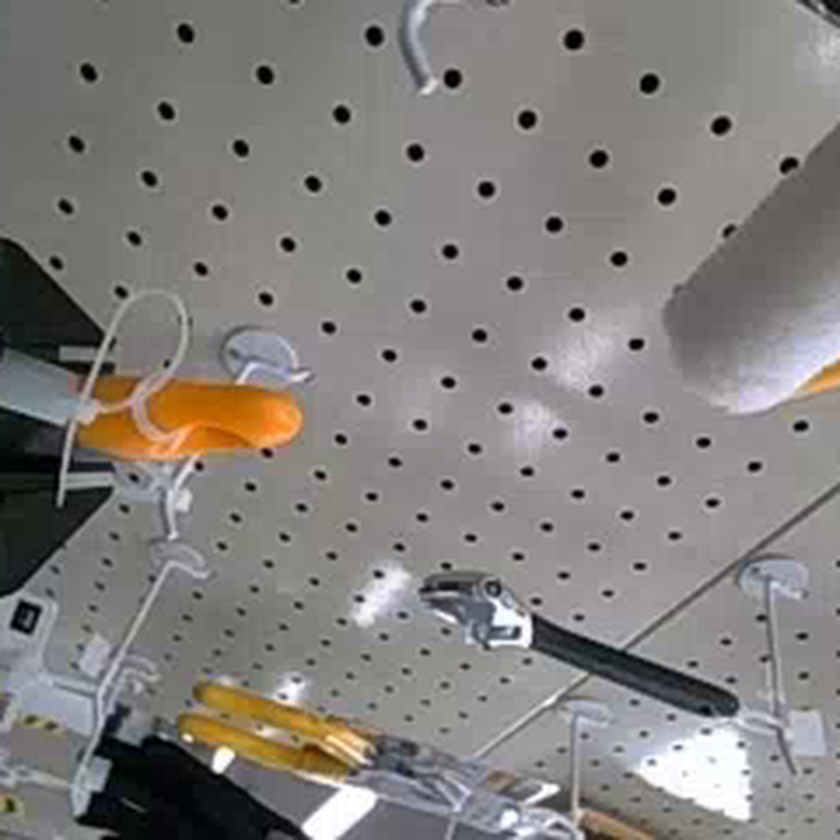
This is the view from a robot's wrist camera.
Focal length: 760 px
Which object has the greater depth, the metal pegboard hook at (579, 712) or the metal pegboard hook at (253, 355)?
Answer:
It's the metal pegboard hook at (579, 712).
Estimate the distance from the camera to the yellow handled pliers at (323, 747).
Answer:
39.3 centimetres or so.
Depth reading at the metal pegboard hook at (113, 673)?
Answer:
About 38.8 centimetres from the camera.
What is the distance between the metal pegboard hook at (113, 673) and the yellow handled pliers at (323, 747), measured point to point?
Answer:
The distance is about 11.5 centimetres.
